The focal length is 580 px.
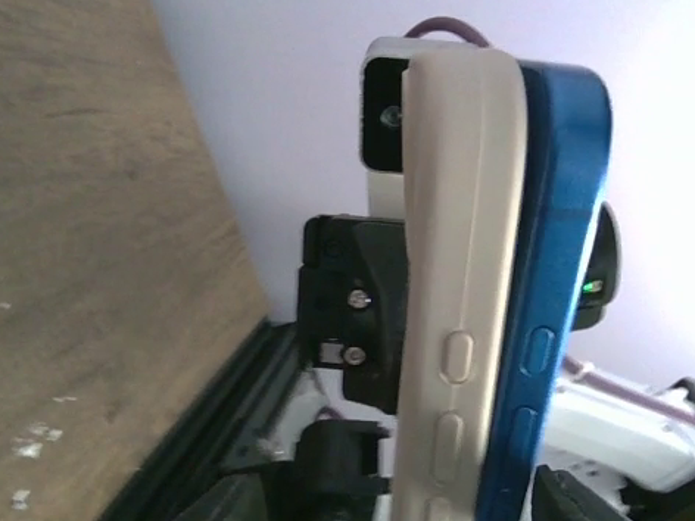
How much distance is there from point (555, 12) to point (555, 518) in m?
0.639

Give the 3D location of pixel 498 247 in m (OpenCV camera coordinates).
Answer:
(0.018, -0.001, 0.068)

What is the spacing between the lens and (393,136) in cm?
20.7

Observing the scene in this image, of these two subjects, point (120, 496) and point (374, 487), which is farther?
point (374, 487)

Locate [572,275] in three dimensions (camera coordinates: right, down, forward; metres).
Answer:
(0.028, 0.002, 0.070)

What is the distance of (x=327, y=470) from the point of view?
1.420 ft

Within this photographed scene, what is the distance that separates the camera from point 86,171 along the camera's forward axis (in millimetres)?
461

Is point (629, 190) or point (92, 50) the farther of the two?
point (629, 190)

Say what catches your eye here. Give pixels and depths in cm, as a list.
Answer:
- blue phone (558, 233): 6.8 cm

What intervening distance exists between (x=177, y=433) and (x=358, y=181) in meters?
0.362

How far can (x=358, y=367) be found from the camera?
0.210 meters

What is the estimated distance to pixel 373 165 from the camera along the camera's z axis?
21.6 cm

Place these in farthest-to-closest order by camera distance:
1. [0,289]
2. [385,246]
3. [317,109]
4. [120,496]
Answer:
[317,109], [120,496], [0,289], [385,246]

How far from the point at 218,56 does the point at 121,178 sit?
253 millimetres

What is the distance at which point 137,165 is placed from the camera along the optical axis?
20.81 inches

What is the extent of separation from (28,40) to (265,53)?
0.285m

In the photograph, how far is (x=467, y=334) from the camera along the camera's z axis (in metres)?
0.072

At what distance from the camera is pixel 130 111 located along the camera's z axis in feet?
1.782
